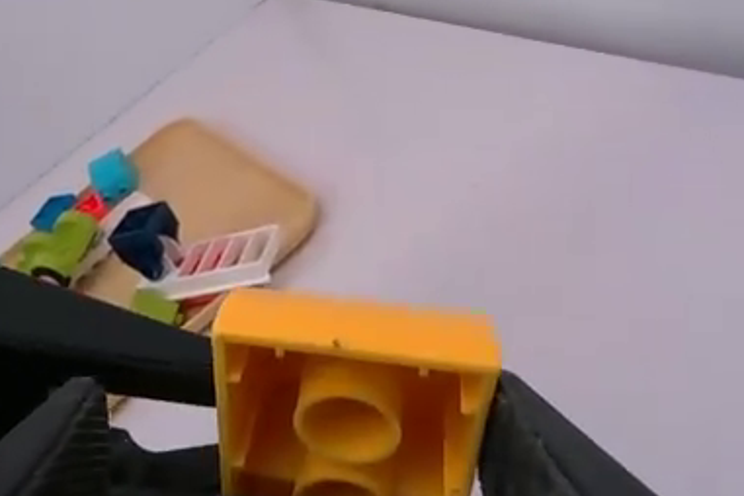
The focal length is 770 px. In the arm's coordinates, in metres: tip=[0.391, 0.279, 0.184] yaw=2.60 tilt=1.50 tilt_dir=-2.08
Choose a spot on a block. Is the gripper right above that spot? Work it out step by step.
Block: at (358, 391)
Spot straight below the gripper: (291, 417)
Offset right in the image ≈ 0.011 m
Offset up in the image ≈ -0.003 m
Image right, in the arm's axes = (cos(yaw), sin(yaw)) = (cos(2.60), sin(2.60)) = (-0.857, 0.516)
Image up, in the arm's axes = (-sin(yaw), cos(yaw)) = (-0.516, -0.857)
Move = offset right × image right + offset up × image up = 0.011 × (-0.857, 0.516) + (-0.003) × (-0.516, -0.857) = (-0.008, 0.008) m
New position = tip + move = (0.391, 0.279) + (-0.008, 0.008) = (0.383, 0.287) m
Length of the move = √((-0.008)² + 0.008²) = 0.011 m
Lined up (within 0.02 m)? 0.011 < 0.02, so yes
